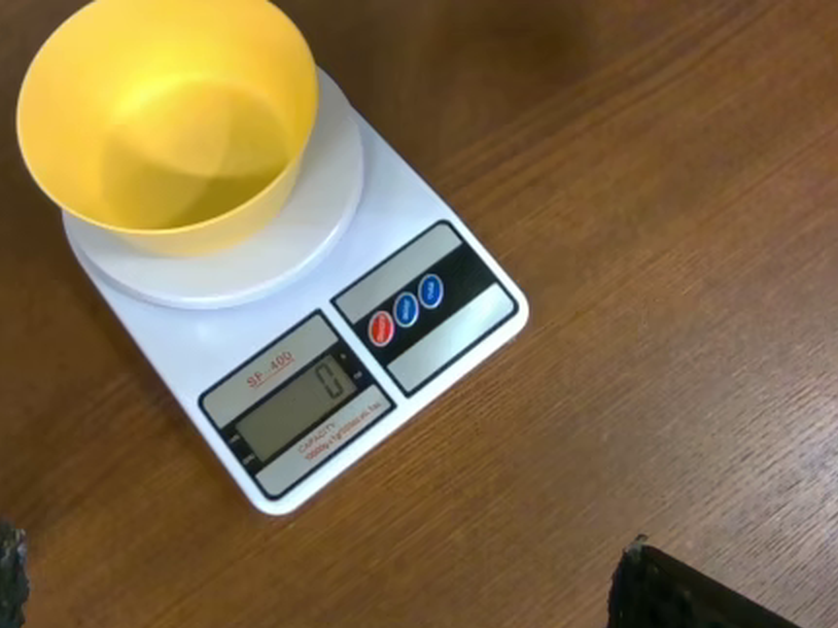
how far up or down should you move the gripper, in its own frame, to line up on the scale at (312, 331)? down: 4.4 centimetres
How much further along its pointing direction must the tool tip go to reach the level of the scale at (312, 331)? 18.5 centimetres
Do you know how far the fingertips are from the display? 18.2 centimetres
